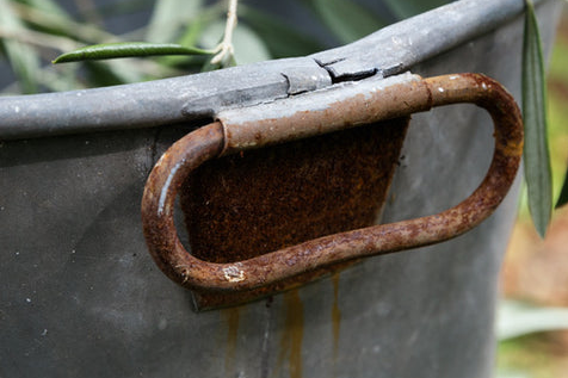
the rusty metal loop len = 4 inches.
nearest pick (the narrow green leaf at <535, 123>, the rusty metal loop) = The rusty metal loop.
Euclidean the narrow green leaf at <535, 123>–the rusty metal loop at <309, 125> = 4 inches.
